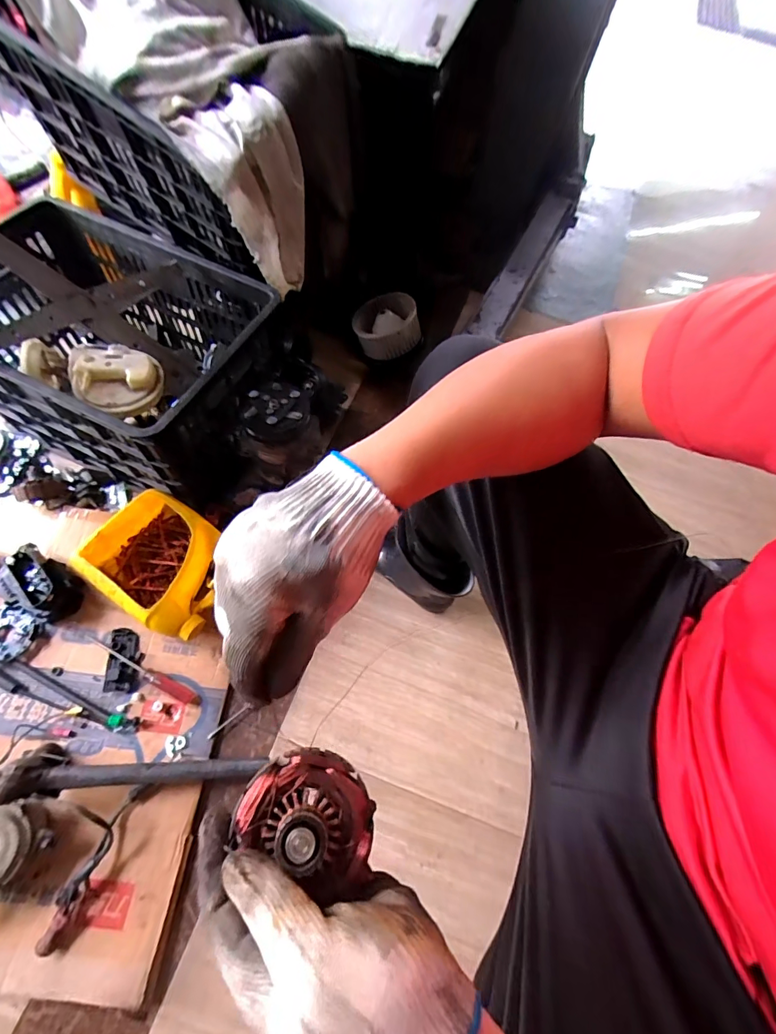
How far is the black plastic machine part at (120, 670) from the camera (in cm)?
67.3
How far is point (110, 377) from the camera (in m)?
0.596
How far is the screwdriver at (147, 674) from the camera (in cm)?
67.3
